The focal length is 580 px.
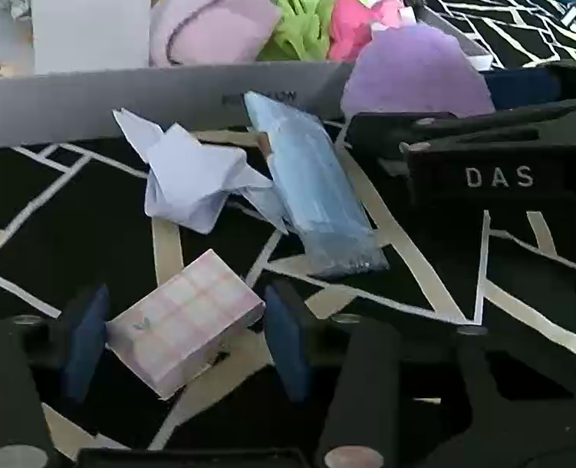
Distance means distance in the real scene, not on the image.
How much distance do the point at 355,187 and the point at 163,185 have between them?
9.3 centimetres

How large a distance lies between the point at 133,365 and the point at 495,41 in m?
0.41

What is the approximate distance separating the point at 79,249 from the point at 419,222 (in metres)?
0.14

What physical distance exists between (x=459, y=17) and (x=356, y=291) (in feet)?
1.17

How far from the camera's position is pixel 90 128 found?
23.8 centimetres

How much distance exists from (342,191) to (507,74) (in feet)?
0.36

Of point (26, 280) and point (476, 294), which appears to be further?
point (476, 294)

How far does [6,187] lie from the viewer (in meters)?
0.21

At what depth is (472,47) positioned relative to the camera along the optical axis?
12.73 inches

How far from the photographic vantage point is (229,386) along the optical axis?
0.17 m

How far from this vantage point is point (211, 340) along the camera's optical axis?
0.16m

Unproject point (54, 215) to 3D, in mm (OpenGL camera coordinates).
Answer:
(-89, 6, -206)

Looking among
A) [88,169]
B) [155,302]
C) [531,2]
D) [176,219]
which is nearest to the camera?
[155,302]

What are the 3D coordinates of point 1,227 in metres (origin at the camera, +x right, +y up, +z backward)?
(-0.106, 0.000, -0.195)

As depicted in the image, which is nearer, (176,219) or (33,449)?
(33,449)

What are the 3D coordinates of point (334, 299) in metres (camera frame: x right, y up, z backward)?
(0.017, -0.023, -0.204)

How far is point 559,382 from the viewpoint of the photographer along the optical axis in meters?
0.08

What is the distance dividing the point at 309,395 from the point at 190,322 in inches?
2.64

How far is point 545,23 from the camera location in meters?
0.50

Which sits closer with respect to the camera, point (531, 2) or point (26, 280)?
point (26, 280)

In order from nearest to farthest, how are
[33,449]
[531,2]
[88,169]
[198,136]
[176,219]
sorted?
[33,449]
[176,219]
[88,169]
[198,136]
[531,2]

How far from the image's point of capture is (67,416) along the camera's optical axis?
149 millimetres

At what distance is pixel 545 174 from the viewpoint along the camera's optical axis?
0.15 meters
